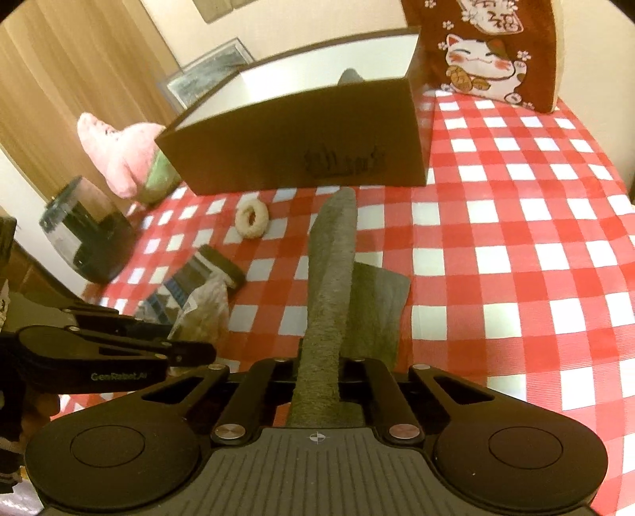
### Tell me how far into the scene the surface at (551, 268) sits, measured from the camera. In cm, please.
18.1 centimetres

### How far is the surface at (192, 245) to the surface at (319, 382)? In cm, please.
32.3 centimetres

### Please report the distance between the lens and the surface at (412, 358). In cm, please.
18.9 centimetres

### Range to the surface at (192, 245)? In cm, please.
36.2 centimetres

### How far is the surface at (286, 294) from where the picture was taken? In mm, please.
261 millimetres

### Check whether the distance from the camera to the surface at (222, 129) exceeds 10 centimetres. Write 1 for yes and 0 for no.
1

